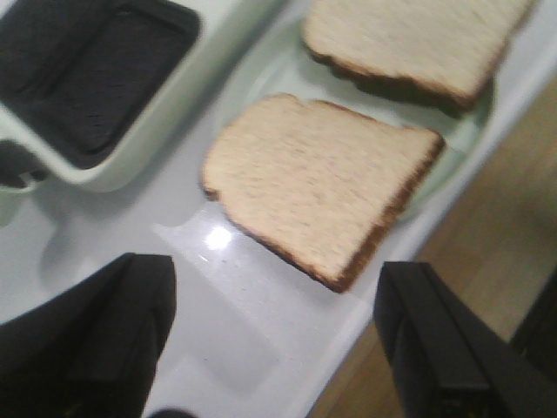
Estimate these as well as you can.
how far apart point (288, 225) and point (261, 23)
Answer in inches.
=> Roughly 7.0 in.
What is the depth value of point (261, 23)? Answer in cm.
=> Roughly 34.1 cm.
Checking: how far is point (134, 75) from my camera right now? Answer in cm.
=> Roughly 31.4 cm.
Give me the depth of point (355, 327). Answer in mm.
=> Roughly 251 mm.
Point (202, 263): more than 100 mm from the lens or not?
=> Yep.
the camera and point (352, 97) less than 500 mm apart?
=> Yep.
